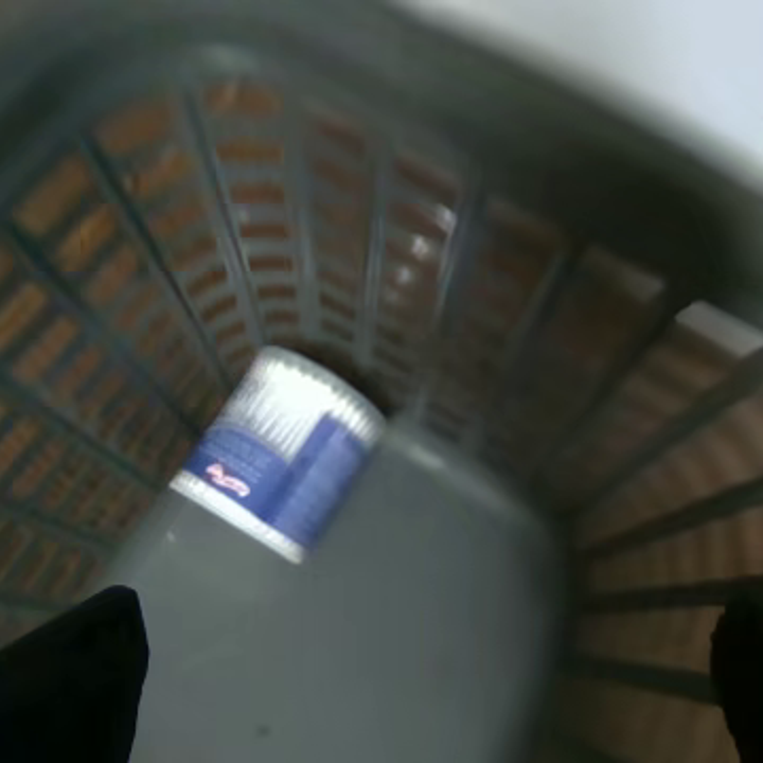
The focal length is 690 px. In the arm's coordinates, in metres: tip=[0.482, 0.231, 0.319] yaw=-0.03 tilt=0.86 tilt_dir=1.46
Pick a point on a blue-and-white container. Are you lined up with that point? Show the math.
Blue-and-white container: pixel (272, 469)
Where the gripper would land, going straight down: (367, 659)
Error right in the picture ≈ -0.049 m
Error up in the picture ≈ 0.082 m
Picture right, in the arm's axes = (cos(yaw), sin(yaw)) = (cos(-0.03), sin(-0.03)) = (1.000, -0.030)
Picture up, in the arm's axes = (-sin(yaw), cos(yaw)) = (0.030, 1.000)
Move = error right · picture right + error up · picture up = -0.049 · (1.000, -0.030) + 0.082 · (0.030, 1.000) = (-0.047, 0.083) m
New position = tip + move = (0.482, 0.231) + (-0.047, 0.083) = (0.435, 0.314) m
Length of the move = √((-0.047)² + 0.083²) = 0.095 m
Lined up (within 0.02 m)? 0.095 ≥ 0.02, so no
